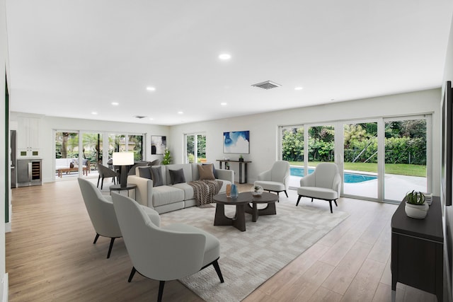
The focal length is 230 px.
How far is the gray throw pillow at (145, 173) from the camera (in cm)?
489.1
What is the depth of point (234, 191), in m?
3.795
